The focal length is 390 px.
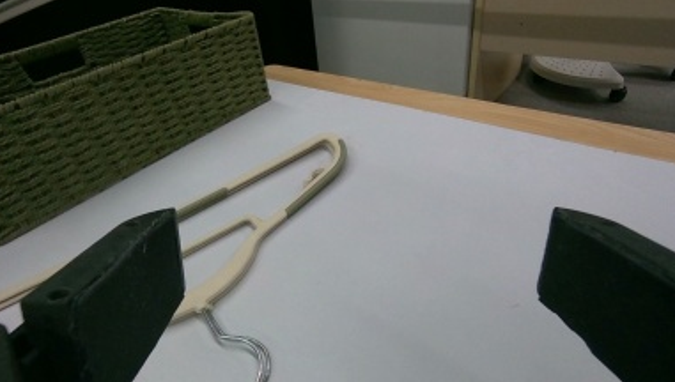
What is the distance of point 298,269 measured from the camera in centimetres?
29.8

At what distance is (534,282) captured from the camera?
0.862 ft

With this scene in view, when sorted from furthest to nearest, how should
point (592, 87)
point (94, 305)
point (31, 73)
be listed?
point (592, 87) → point (31, 73) → point (94, 305)

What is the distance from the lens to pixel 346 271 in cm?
29.1

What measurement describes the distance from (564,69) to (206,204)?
1.773 m

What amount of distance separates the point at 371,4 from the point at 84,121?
142.1 centimetres

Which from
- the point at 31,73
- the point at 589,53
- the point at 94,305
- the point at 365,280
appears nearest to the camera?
the point at 94,305

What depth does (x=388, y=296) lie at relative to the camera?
268 mm

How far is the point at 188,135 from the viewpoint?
0.485m

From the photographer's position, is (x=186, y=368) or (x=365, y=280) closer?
(x=186, y=368)

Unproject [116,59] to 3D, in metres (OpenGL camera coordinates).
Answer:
(-0.360, 0.215, -0.615)

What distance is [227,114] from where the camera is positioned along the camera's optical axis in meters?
0.520

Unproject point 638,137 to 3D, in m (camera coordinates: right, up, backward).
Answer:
(0.313, 0.056, -0.408)

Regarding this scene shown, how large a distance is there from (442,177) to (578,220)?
0.956 ft

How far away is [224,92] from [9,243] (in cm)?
28.7

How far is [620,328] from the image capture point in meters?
0.072

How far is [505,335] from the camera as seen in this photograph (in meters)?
0.235

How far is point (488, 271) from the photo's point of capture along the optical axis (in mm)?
275

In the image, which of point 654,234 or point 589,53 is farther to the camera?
point 589,53

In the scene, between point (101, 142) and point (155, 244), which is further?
point (101, 142)

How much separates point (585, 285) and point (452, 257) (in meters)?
0.215

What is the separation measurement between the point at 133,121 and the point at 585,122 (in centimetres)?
51.1

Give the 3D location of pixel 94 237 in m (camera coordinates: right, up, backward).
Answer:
(-0.232, -0.045, -0.358)
